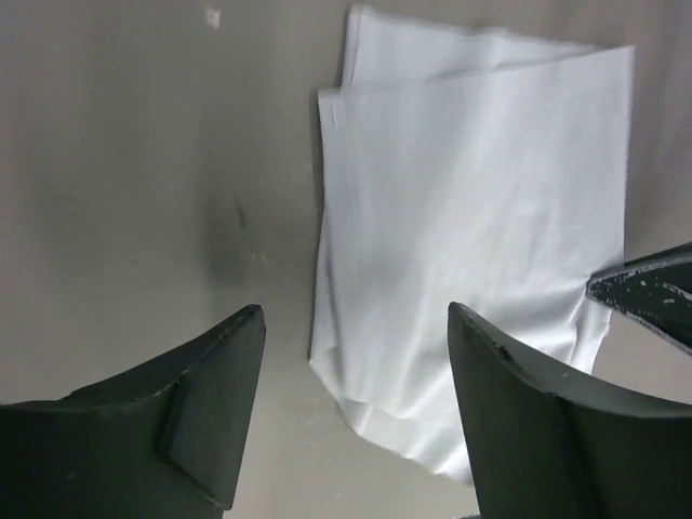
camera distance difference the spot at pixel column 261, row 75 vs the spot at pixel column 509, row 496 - 49 millimeters
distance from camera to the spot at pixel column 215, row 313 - 155 millimeters
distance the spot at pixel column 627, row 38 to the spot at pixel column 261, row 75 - 166 millimeters
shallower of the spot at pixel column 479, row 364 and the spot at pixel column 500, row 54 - The spot at pixel column 479, row 364
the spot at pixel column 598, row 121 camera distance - 194 millimeters
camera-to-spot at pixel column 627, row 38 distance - 187 millimeters
